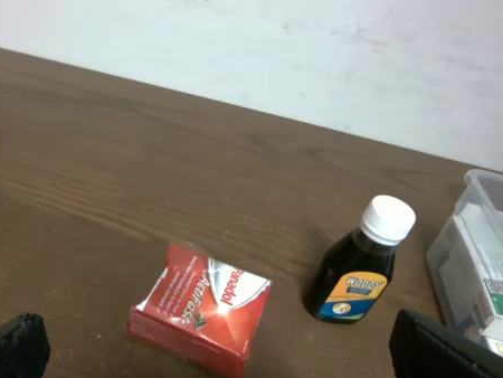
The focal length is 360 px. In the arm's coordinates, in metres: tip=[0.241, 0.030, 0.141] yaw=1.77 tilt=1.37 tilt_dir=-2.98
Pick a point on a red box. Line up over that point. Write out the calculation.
Red box: at (197, 317)
Where the gripper would land: below the image
Gap right in the image ≈ 0.015 m
Gap up in the image ≈ 0.091 m
Image right, in the arm's axes = (cos(yaw), sin(yaw)) = (cos(1.77), sin(1.77)) = (-0.198, 0.980)
Image up, in the arm's axes = (-sin(yaw), cos(yaw)) = (-0.980, -0.198)
Move = gap right × image right + gap up × image up = 0.015 × (-0.198, 0.980) + 0.091 × (-0.980, -0.198) = (-0.092, -0.003) m
Goal = tip + move = (0.241, 0.030) + (-0.092, -0.003) = (0.149, 0.027) m
Length of the move = √((-0.092)² + (-0.003)²) = 0.092 m
Lined up before the move (within 0.02 m)? 0.092 ≥ 0.02, so no
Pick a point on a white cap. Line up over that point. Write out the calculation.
White cap: at (388, 217)
Where the gripper would land: below the image
Gap right in the image ≈ 0.126 m
Gap up in the image ≈ 0.125 m
Image right, in the arm's axes = (cos(yaw), sin(yaw)) = (cos(1.77), sin(1.77)) = (-0.198, 0.980)
Image up, in the arm's axes = (-sin(yaw), cos(yaw)) = (-0.980, -0.198)
Move = gap right × image right + gap up × image up = 0.126 × (-0.198, 0.980) + 0.125 × (-0.980, -0.198) = (-0.147, 0.099) m
Goal = tip + move = (0.241, 0.030) + (-0.147, 0.099) = (0.094, 0.129) m
Length of the move = √((-0.147)² + 0.099²) = 0.177 m
Lined up before the move (within 0.02 m)? 0.177 ≥ 0.02, so no
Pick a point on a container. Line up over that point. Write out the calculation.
Container: at (492, 256)
Where the gripper would land: below the image
Gap right in the image ≈ 0.256 m
Gap up in the image ≈ 0.154 m
Image right, in the arm's axes = (cos(yaw), sin(yaw)) = (cos(1.77), sin(1.77)) = (-0.198, 0.980)
Image up, in the arm's axes = (-sin(yaw), cos(yaw)) = (-0.980, -0.198)
Move = gap right × image right + gap up × image up = 0.256 × (-0.198, 0.980) + 0.154 × (-0.980, -0.198) = (-0.202, 0.220) m
Goal = tip + move = (0.241, 0.030) + (-0.202, 0.220) = (0.039, 0.250) m
Length of the move = √((-0.202)² + 0.220²) = 0.299 m
Lined up before the move (within 0.02 m)? 0.299 ≥ 0.02, so no
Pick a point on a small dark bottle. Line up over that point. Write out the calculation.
Small dark bottle: at (353, 279)
Where the gripper would land: below the image
Gap right in the image ≈ 0.125 m
Gap up in the image ≈ 0.120 m
Image right, in the arm's axes = (cos(yaw), sin(yaw)) = (cos(1.77), sin(1.77)) = (-0.198, 0.980)
Image up, in the arm's axes = (-sin(yaw), cos(yaw)) = (-0.980, -0.198)
Move = gap right × image right + gap up × image up = 0.125 × (-0.198, 0.980) + 0.120 × (-0.980, -0.198) = (-0.142, 0.099) m
Goal = tip + move = (0.241, 0.030) + (-0.142, 0.099) = (0.099, 0.129) m
Length of the move = √((-0.142)² + 0.099²) = 0.173 m
Lined up before the move (within 0.02 m)? 0.173 ≥ 0.02, so no
